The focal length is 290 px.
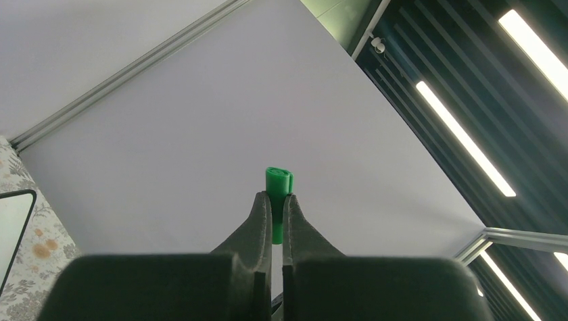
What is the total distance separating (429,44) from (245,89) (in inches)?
72.12

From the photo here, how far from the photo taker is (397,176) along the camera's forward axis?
88.1 centimetres

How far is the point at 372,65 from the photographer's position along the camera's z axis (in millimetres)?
2883

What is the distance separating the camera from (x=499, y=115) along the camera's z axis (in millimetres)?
2142

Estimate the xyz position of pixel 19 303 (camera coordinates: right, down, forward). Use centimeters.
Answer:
(-47.2, 25.4, 51.3)

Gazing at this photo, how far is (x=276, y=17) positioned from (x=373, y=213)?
2.220 ft

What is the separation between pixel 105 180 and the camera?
32.74 inches

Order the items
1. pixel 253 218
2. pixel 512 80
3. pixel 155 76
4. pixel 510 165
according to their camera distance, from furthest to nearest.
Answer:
pixel 510 165, pixel 512 80, pixel 155 76, pixel 253 218

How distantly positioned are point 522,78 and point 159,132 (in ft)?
7.246

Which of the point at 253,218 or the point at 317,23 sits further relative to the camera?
the point at 317,23

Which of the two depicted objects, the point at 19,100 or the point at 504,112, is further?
the point at 504,112

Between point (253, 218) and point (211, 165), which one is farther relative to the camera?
point (211, 165)

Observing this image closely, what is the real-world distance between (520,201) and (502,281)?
1.263 meters

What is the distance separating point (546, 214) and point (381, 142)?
2.530 metres

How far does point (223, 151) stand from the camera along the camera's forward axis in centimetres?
86.3

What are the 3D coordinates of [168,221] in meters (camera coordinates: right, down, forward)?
(-0.327, 0.175, 0.823)

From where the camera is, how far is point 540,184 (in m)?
2.281

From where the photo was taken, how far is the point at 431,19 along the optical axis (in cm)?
197.7

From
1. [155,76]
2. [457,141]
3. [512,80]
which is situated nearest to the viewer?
[155,76]

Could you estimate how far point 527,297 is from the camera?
303.4 centimetres

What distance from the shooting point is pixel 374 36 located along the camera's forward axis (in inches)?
100.76

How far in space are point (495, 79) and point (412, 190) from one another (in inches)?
66.99

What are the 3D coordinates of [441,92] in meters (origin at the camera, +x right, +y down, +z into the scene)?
(1.338, -0.573, 2.447)
